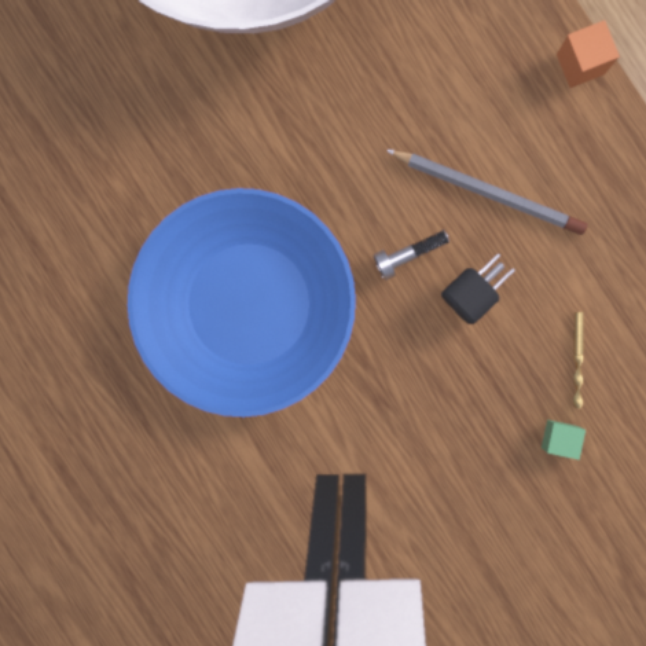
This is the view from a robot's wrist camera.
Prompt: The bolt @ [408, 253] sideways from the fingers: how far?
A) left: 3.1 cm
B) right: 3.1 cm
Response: B

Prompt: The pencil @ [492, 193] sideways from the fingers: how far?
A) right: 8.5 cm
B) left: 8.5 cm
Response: A

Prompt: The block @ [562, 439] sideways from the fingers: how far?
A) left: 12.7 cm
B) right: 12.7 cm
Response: B

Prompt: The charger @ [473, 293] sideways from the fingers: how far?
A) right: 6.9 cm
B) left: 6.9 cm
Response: A

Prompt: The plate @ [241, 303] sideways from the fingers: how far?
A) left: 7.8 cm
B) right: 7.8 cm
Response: A

